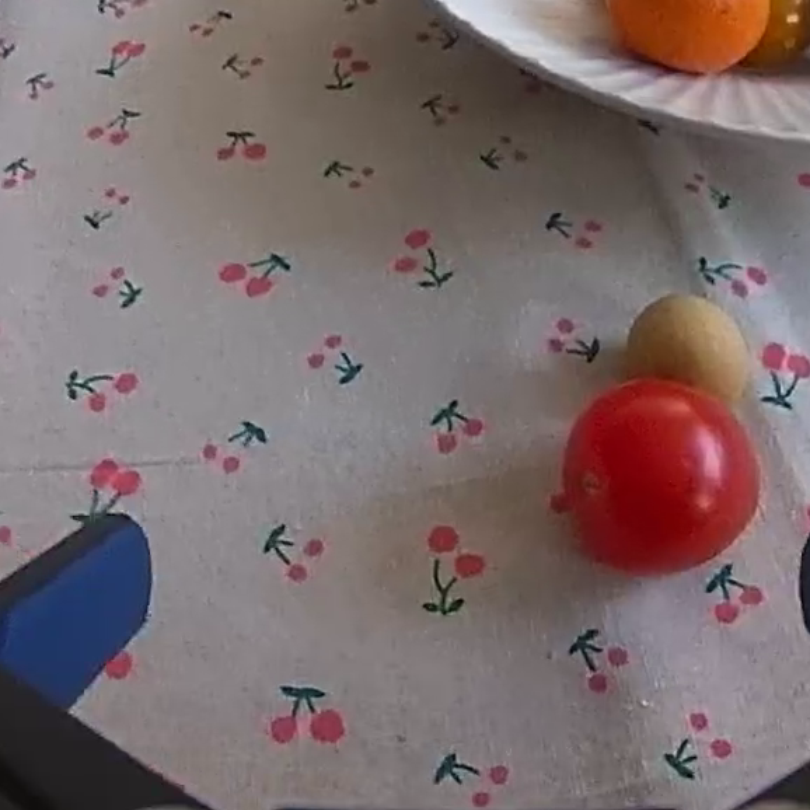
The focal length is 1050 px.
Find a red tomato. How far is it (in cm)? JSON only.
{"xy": [663, 474], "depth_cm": 18.5}
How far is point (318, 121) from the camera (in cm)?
29.1
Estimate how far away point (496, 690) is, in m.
0.186
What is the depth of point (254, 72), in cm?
30.6
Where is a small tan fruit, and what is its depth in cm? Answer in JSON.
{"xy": [685, 341], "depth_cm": 21.3}
